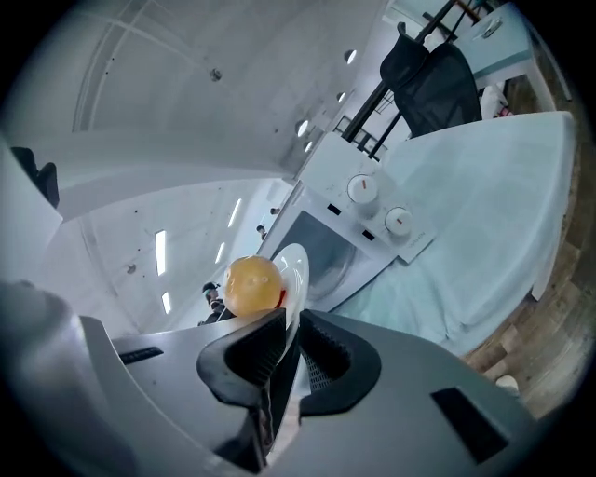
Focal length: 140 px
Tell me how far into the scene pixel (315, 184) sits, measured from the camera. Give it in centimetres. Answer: 19.2
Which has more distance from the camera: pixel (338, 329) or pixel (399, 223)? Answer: pixel (399, 223)
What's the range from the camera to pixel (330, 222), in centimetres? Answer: 24.8
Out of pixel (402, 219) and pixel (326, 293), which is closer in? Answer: pixel (402, 219)
